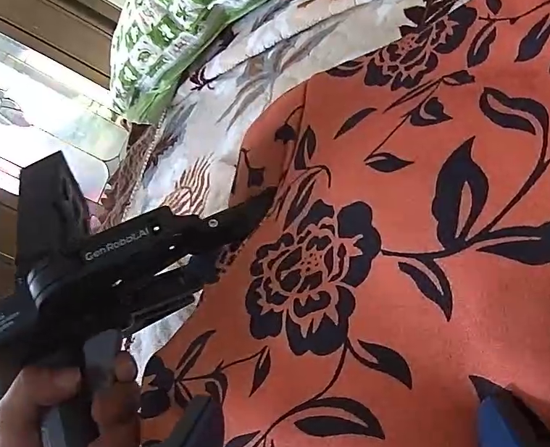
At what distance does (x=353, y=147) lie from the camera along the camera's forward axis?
0.194 meters

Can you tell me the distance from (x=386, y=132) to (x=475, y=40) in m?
0.058

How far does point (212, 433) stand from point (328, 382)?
2.07 inches

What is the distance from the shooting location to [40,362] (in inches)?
7.79

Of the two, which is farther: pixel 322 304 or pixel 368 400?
pixel 322 304

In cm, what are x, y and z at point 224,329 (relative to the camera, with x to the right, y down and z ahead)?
(-2.4, 4.8, 19.9)

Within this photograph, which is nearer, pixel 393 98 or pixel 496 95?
pixel 496 95

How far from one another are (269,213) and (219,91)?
0.378 m

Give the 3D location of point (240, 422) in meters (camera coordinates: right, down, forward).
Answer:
(-0.015, 0.077, 0.162)

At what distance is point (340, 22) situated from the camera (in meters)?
0.391

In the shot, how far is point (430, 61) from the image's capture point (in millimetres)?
187

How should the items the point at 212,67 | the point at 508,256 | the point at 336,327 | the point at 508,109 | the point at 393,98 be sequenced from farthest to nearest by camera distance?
the point at 212,67, the point at 393,98, the point at 336,327, the point at 508,109, the point at 508,256

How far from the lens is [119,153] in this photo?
1165mm

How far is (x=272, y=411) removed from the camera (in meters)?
0.153

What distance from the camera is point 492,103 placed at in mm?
138

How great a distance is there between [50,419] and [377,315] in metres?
0.176

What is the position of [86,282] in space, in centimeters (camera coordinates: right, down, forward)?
(-8.9, 2.5, 19.5)

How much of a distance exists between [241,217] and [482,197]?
0.479ft

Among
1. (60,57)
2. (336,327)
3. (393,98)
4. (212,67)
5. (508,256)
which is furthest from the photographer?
(60,57)

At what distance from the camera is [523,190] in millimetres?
112

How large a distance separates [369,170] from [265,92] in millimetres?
284

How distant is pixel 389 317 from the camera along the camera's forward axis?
135 mm

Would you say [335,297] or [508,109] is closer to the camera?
[508,109]
